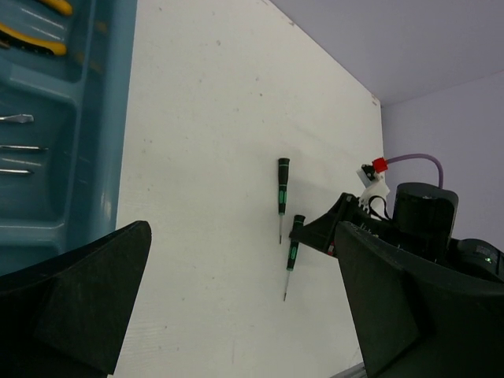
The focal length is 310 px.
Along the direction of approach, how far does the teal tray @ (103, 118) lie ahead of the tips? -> Approx. 11.5cm.
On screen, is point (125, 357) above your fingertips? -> No.
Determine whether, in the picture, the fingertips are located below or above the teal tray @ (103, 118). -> Below.
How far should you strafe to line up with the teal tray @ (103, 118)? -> Left: 11.2cm.
